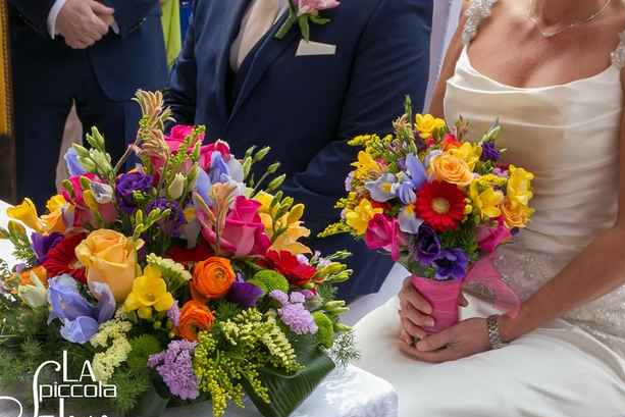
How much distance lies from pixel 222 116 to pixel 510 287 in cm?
97

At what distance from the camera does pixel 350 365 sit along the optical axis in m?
1.50

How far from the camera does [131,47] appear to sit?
3.47m

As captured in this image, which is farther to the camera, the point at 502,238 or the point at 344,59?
the point at 344,59

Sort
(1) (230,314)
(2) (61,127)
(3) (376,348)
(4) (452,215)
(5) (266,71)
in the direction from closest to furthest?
(1) (230,314) → (4) (452,215) → (3) (376,348) → (5) (266,71) → (2) (61,127)

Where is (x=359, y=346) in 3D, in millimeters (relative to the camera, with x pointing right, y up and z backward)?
(105, -308, -2192)

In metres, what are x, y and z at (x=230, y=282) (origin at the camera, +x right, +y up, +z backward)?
(-0.11, -0.10, -1.31)

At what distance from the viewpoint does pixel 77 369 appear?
1284mm

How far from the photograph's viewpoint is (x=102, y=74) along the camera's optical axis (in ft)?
11.2

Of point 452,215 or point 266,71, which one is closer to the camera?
point 452,215

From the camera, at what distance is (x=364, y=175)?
1.93m

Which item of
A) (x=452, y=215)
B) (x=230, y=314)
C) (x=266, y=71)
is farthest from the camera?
(x=266, y=71)

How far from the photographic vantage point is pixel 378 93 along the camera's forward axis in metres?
2.50

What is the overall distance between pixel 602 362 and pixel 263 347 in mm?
1020

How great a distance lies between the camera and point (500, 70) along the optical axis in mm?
2225

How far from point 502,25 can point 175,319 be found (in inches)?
53.5

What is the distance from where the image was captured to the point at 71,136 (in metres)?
3.89

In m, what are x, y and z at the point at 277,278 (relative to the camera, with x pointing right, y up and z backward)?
(-0.05, -0.10, -1.36)

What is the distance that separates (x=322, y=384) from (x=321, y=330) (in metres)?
0.10

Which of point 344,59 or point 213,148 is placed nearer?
point 213,148

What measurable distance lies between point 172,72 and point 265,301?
5.86 ft

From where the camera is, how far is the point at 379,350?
2158 millimetres

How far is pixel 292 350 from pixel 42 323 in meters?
0.34
